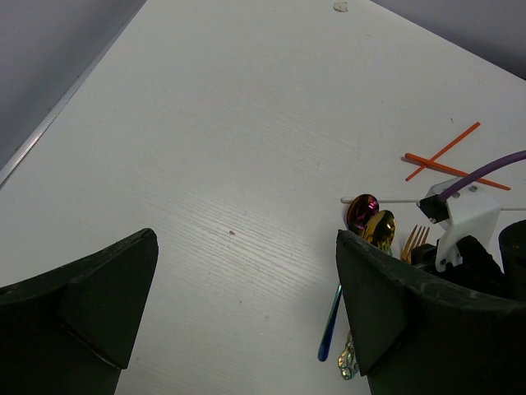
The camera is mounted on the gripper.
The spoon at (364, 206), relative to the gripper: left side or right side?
right
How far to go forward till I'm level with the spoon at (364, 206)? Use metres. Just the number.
0.173
